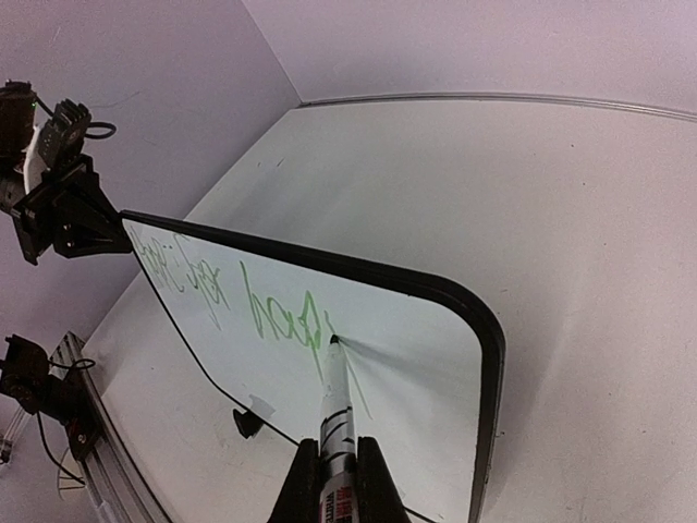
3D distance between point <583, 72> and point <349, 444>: 58.3cm
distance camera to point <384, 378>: 13.5cm
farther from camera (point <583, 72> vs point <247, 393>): point <583, 72>
